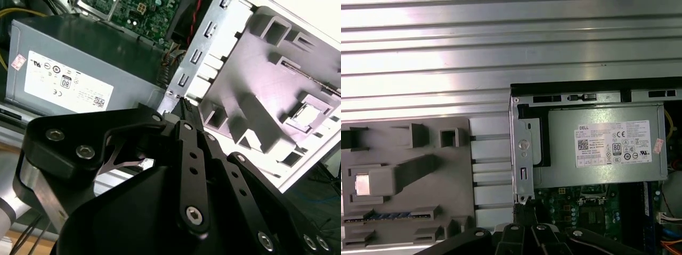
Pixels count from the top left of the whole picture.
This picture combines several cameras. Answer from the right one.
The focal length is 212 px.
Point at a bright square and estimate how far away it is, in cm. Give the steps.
Location: (362, 184)
Edges: (361, 174), (362, 195)
Apparent size = √((362 - 361)² + (195 - 174)²) = 21 px
Real size ≈ 3.5 cm
Depth = focal length · real size / apparent size = 212 · 3.5 / 21 = 35.3 cm
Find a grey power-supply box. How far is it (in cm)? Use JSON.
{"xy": [602, 146], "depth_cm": 21.0}
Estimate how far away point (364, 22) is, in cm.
36.3
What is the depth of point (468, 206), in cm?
35.9
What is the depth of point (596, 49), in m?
0.370
